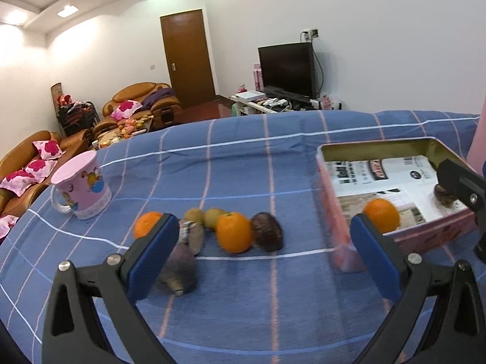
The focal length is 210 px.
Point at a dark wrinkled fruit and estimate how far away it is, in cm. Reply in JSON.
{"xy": [266, 229], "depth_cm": 17.4}
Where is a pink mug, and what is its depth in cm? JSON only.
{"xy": [88, 180], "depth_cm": 23.0}
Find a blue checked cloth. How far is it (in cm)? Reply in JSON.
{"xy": [287, 308], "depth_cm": 12.8}
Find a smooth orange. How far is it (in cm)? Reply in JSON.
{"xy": [233, 229], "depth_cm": 17.6}
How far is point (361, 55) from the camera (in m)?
1.132
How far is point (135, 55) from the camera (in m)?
3.114
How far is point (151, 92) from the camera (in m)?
3.240
